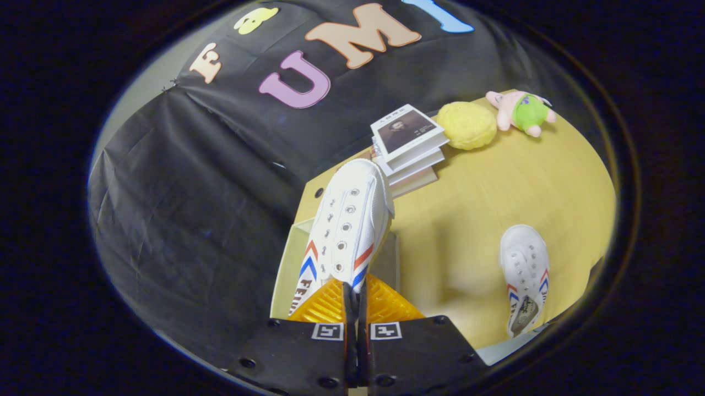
**Question:** Give a pixel on a white shoe, and its distance along the optical axis in inches.
**Answer:** (346, 231), 5.5 inches

**Question:** Find the round yellow plush cushion and give the pixel.
**Answer:** (466, 125)

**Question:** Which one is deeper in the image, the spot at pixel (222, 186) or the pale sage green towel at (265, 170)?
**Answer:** not in this picture

**Question:** Find the yellow table. Give the pixel, then the depth in inches.
**Answer:** (495, 187), 12.1 inches

**Question:** Need to know the nearer one: the spot at pixel (442, 105) or the spot at pixel (470, 257).
**Answer:** the spot at pixel (470, 257)

